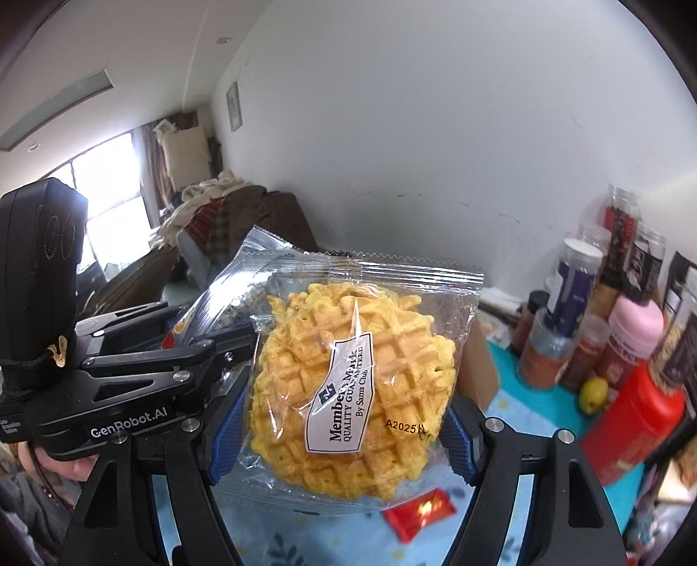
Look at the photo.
> Is the yellow waffle at (352, 387) less than 16 centimetres from the camera?
A: No
B: Yes
B
> What distance is the foil bag at (226, 296) from the camera at?
A: 13 centimetres
B: 24 centimetres
A
> Tell me the distance from the camera to the floral cloth at (513, 418).
A: 28 centimetres
B: 14 centimetres
A
> Please estimate how far the spot at (232, 148) lies from the yellow waffle at (352, 387).
A: 491 centimetres
B: 241 centimetres
B
> What's the range from the camera to the spot at (232, 148)?
A: 188 centimetres
B: 291 centimetres
A
